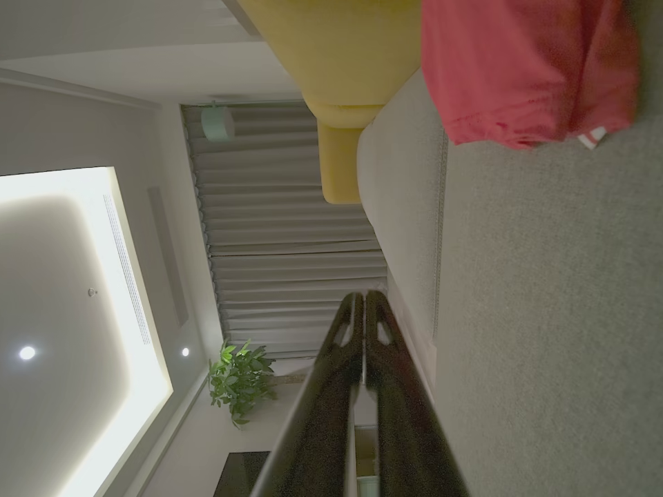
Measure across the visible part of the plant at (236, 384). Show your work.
True span ≈ 58.7 cm
Opposite edges: (208, 387), (268, 381)
Span in the image = sqrt((268 - 208)^2 + (387 - 381)^2) = 60 px
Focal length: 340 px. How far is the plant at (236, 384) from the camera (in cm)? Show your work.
Depth = focal length * true span / span in the image = 340 * 58.7 / 60 = 332.6 cm
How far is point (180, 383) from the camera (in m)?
3.63
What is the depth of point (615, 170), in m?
0.14
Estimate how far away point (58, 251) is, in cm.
219.6
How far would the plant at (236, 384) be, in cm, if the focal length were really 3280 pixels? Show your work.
Depth = focal length * true span / span in the image = 3280 * 58.7 / 60 = 3208.9 cm
